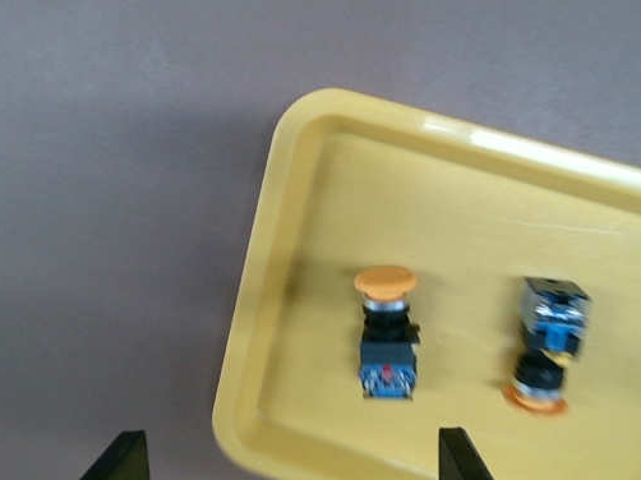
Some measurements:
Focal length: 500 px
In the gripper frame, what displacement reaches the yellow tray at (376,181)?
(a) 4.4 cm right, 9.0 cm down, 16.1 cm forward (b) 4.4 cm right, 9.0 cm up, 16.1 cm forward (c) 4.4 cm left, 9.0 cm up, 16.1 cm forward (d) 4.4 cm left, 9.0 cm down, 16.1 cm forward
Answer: b
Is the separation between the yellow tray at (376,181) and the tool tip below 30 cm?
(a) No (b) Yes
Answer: b
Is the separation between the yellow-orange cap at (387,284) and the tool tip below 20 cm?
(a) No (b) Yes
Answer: b
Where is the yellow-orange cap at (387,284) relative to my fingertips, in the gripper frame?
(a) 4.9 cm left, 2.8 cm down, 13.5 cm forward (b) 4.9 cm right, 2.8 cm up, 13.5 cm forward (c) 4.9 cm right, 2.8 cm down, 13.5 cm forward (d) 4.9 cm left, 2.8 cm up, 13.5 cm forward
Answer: b
